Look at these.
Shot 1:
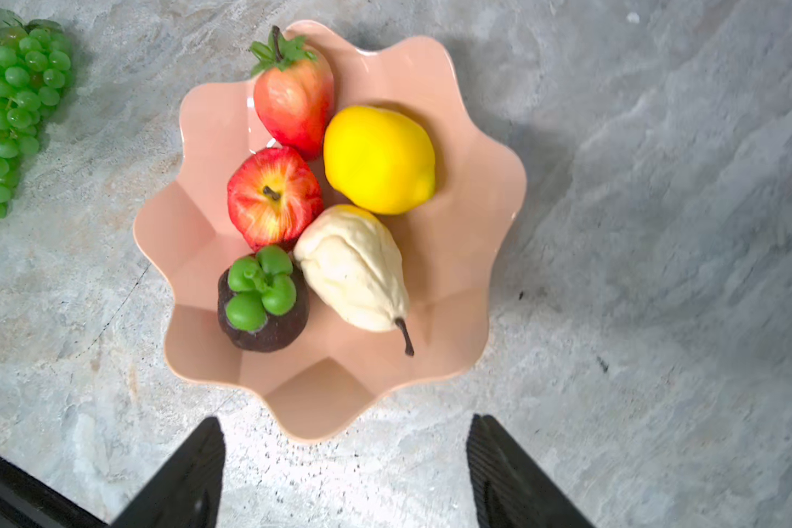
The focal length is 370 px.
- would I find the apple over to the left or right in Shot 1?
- left
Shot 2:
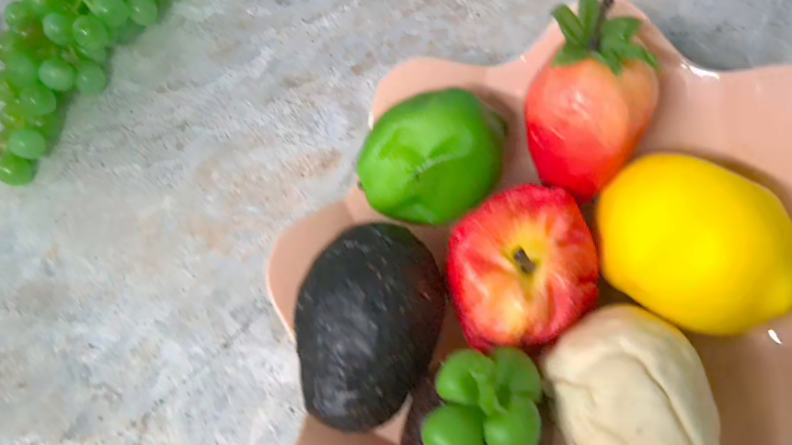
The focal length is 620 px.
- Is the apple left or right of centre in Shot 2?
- right
